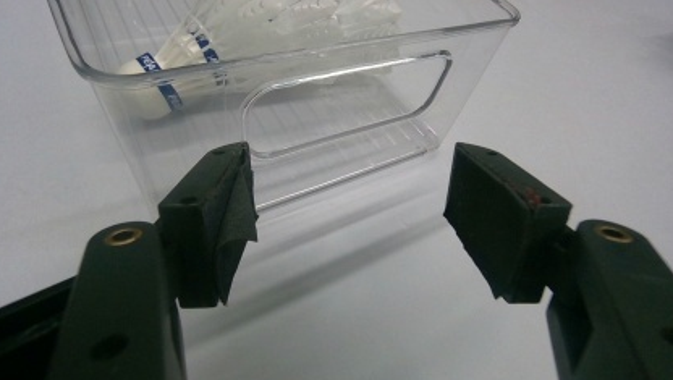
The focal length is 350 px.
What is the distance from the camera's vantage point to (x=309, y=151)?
0.605 feet

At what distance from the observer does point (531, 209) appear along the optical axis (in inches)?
2.99

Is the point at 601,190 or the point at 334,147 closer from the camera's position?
the point at 334,147

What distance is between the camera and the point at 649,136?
0.26 metres

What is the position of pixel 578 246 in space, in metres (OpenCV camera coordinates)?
(0.050, 0.012, 0.072)

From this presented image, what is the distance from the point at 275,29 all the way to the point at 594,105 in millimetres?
246

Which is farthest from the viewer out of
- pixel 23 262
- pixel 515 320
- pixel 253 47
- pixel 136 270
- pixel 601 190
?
pixel 601 190

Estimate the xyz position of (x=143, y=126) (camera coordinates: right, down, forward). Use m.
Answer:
(-0.052, -0.017, 0.093)

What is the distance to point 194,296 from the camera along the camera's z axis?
0.08 metres

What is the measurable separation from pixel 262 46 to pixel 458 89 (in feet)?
0.33

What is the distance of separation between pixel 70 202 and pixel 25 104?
0.219 feet

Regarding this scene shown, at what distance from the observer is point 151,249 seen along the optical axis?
68 millimetres

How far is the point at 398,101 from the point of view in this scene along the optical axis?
8.85 inches

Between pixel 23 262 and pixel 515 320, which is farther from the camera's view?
pixel 515 320

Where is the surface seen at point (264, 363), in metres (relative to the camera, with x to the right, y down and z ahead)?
(-0.025, 0.061, 0.123)

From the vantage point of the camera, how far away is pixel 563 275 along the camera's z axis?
0.246 feet

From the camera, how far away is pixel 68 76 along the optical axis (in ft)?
0.60

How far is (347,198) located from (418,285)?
0.05 m

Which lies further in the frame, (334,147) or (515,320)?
(334,147)

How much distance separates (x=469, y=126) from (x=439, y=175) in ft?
0.17

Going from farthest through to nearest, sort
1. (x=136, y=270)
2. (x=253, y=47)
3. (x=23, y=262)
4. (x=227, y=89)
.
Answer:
(x=253, y=47)
(x=23, y=262)
(x=227, y=89)
(x=136, y=270)

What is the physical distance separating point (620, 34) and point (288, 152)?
39.7cm

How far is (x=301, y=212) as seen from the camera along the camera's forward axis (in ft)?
0.53
